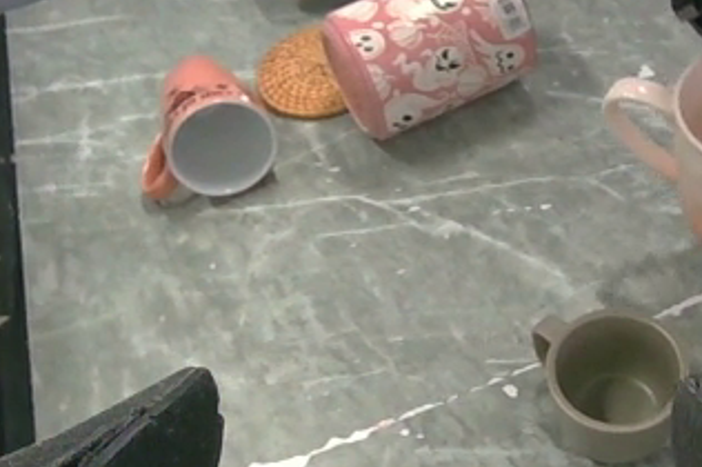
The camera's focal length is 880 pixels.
Which direction, left or right from the camera's perspective, does the coral mug @ x=207, y=136 travel if someone pushes it directly away from the floral mug @ x=425, y=41?
Options: right | left

left

Suppose the lens faces north horizontally: is the olive mug @ x=616, y=381 more to the west or east of the image centre?
Options: west | east

east

Which of the olive mug @ x=616, y=381 or the floral mug @ x=425, y=41 would a right-to-left scan of the image pass over first?
Options: the floral mug | the olive mug

the olive mug

